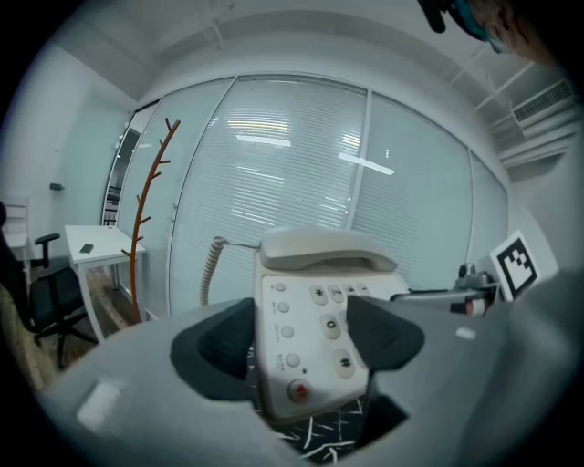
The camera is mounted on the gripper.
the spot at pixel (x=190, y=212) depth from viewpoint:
809 millimeters
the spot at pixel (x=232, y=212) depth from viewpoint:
797 millimeters
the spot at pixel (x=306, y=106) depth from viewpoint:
774 millimeters
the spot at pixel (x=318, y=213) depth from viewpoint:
777 millimeters
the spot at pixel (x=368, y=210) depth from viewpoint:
759 millimeters
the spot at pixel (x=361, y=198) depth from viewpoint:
760 millimeters
